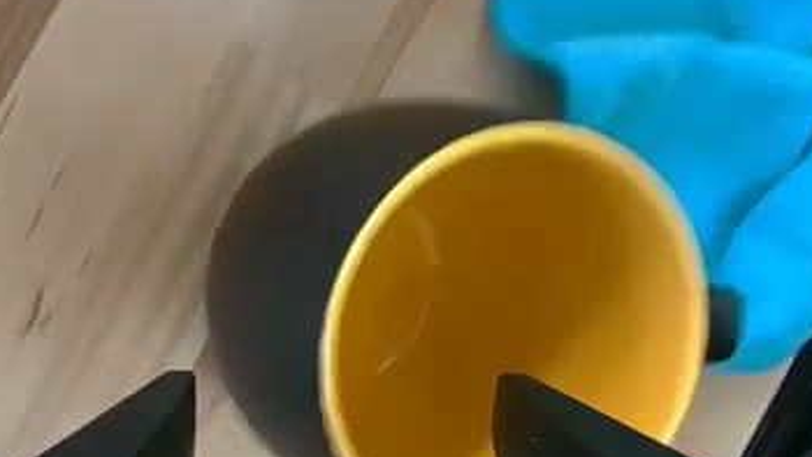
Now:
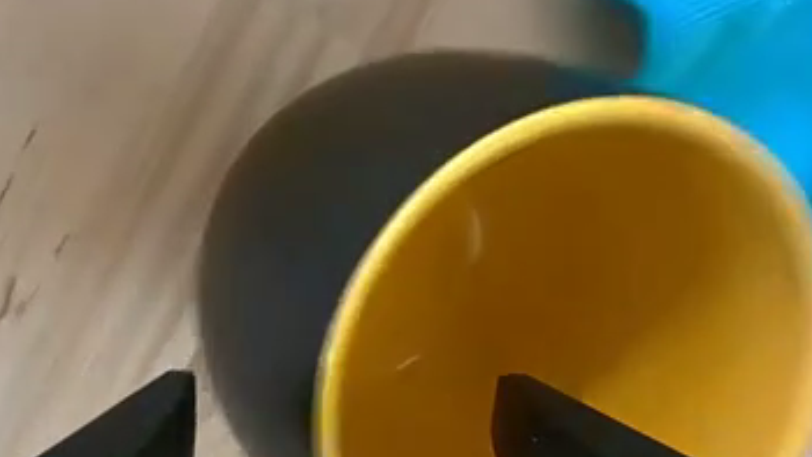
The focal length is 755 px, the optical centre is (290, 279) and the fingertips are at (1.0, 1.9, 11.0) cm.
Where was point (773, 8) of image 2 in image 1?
[667, 75]
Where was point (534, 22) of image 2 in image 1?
[477, 84]
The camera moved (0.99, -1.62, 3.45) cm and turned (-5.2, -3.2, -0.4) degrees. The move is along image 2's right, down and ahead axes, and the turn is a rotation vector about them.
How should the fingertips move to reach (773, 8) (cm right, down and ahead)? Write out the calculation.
Same point in image 1: (667, 75)
Lens distortion: small
Without the rotation = (667, 75) rotated by (5.2, 3.2, 0.4) degrees = (735, -5)
Parallax in x = 735 − 773 = -38 px
Pixels from centre = 735 − 290 = 445 px
Depth = (focal length × move right − pixels from centre × move ahead) ÷ parallax = (755 × 0.99 − 445 × 3.45) ÷ (-38) = (747.45 − 1535.25) ÷ (-38) = -787.8 ÷ (-38) = 20.7 cm
Right of the camera ≈ 13.5 cm
Down from the camera ≈ -7.5 cm
From the fingertips = (right, down, depth) − fingertips = (13.5, -7.5, 20.7) − (1.0, 1.9, 11.0) = (12.5, -9.4, 9.7) cm
If I closed now, would that point be between the fingertips? no
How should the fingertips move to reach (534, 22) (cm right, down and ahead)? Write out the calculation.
Same point in image 1: (477, 84)
Lens distortion: small, but the point shifts too little to triangulate reliably
Estimated depth ≈ 21.8 cm
Right of the camera = (x − centre x) × depth ÷ focal length = (534 − 290) × 21.8 ÷ 755 = 7.0 cm
Down from the camera = (y − centre y) × depth ÷ focal length = (22 − 279) × 21.8 ÷ 755 = -7.4 cm
From the fingertips = (right, down, depth) − fingertips = (7.0, -7.4, 21.8) − (1.0, 1.9, 11.0) = (6.0, -9.3, 10.8) cm
If I closed now, would that point be between the fingertips? no
